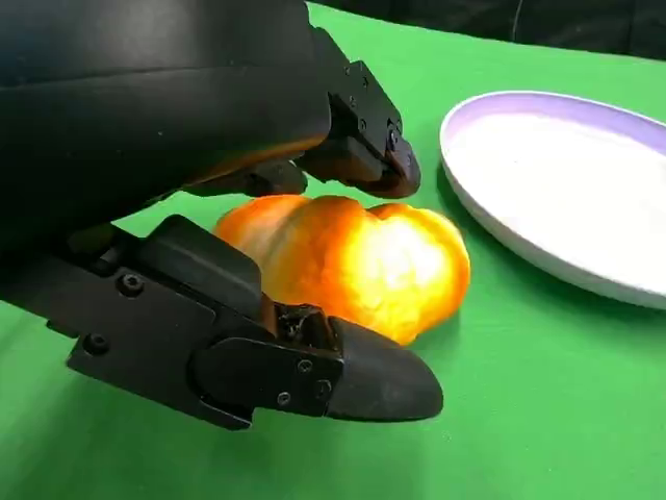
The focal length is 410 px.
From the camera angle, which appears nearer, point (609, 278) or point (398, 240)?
point (398, 240)

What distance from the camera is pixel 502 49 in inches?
17.13

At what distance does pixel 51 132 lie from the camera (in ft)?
0.18

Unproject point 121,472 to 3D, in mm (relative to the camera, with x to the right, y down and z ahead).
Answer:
(-66, 67, 123)

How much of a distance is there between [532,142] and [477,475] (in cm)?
22.9

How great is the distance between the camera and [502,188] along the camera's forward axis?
0.24 metres

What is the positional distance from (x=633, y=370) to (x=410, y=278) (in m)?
0.11

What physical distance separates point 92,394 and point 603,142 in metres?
0.34

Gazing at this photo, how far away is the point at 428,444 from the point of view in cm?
13.9

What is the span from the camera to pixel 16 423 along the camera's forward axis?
13.0 centimetres

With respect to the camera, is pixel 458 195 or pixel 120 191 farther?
pixel 458 195

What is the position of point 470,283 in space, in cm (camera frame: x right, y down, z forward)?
(6.2, 1.5, 19.2)

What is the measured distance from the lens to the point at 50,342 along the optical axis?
0.15m

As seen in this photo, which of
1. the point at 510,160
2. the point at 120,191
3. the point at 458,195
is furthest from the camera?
the point at 510,160

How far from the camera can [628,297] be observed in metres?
0.17

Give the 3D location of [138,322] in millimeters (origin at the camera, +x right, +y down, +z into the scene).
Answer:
(-36, 13, 74)

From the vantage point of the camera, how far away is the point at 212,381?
79mm

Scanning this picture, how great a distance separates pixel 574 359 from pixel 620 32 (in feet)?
3.03

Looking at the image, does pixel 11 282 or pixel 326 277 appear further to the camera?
pixel 326 277

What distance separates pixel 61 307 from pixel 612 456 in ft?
0.57

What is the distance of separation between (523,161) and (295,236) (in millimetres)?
197

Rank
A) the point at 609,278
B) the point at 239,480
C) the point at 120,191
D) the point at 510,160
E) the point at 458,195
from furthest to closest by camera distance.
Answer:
the point at 510,160, the point at 458,195, the point at 609,278, the point at 239,480, the point at 120,191

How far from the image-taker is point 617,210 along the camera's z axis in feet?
0.79
